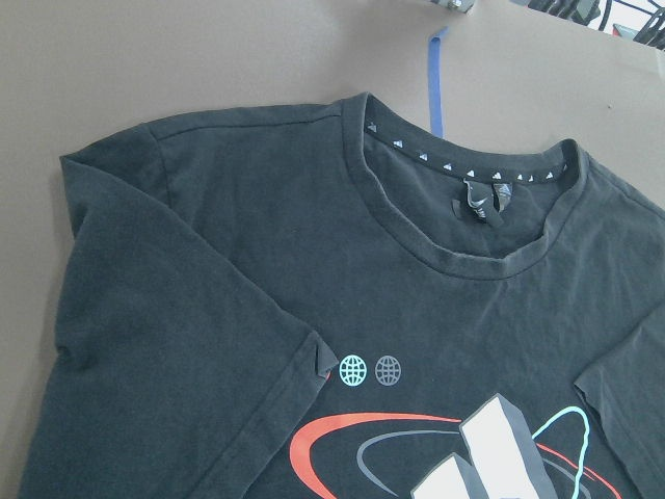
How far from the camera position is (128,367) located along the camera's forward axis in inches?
9.16

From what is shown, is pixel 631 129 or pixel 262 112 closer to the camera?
pixel 262 112

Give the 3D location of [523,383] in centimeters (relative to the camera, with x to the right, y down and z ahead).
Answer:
(13.0, 8.9, 32.9)

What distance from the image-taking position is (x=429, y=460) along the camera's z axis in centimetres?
29.4

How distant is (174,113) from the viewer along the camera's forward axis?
0.282m

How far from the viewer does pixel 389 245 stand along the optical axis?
0.311 m

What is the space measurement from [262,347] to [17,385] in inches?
4.64

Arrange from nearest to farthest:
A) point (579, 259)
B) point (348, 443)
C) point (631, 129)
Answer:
point (348, 443) < point (579, 259) < point (631, 129)

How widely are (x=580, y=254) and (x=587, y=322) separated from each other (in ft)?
0.172

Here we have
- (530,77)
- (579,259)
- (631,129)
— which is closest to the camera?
(579,259)

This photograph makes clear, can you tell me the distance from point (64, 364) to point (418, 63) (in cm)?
29.8

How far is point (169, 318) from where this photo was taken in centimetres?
24.6

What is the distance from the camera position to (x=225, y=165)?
0.280 meters

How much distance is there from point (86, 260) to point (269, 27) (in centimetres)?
18.8

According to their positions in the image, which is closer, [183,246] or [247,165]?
[183,246]

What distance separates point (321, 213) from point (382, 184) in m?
0.049

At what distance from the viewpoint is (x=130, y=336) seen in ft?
0.774

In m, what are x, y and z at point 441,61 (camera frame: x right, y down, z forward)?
(0.081, -0.143, 0.364)

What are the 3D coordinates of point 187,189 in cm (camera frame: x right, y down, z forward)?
(-8.1, -3.5, 26.9)

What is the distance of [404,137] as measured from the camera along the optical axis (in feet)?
1.094

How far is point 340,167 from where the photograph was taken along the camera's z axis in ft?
1.001

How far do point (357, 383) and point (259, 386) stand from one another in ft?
0.201

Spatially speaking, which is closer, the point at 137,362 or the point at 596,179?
the point at 137,362
